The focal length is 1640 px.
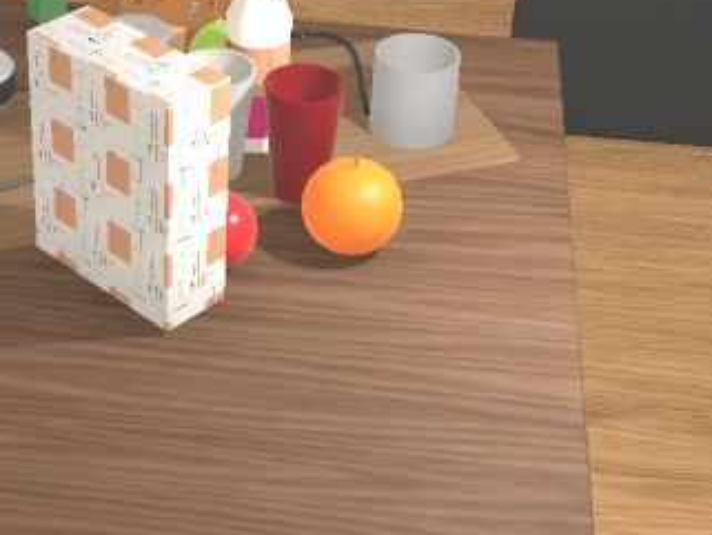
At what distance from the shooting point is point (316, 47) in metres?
1.671

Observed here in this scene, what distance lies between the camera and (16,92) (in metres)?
1.563

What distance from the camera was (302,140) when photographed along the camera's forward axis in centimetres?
139.0

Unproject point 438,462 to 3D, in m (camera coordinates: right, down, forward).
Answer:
(0.057, 0.138, 1.190)

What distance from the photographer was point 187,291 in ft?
4.187

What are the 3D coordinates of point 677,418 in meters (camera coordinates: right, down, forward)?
(0.410, 0.192, 2.190)

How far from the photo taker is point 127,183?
1231 millimetres

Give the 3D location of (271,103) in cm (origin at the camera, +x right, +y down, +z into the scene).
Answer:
(-7.1, -13.8, 138.0)

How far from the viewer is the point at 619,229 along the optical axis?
2.529 meters

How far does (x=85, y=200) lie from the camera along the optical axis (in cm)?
128.0

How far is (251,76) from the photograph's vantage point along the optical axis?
1.403 metres

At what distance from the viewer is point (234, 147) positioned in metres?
1.434
